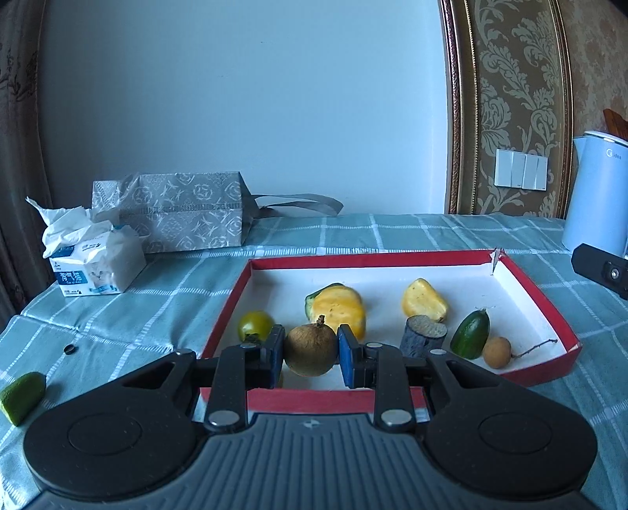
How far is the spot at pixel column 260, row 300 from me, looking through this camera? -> About 31.5 cm.
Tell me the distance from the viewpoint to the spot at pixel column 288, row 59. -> About 57.3 cm.
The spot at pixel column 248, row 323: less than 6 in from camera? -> No.
